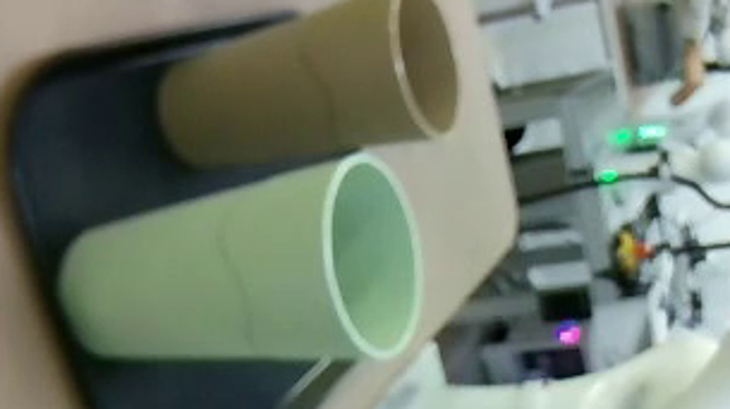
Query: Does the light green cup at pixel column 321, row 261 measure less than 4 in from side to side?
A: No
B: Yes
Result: B
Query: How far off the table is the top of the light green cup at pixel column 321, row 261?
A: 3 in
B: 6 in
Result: B
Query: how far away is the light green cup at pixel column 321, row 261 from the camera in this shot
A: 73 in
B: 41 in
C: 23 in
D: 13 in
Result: D
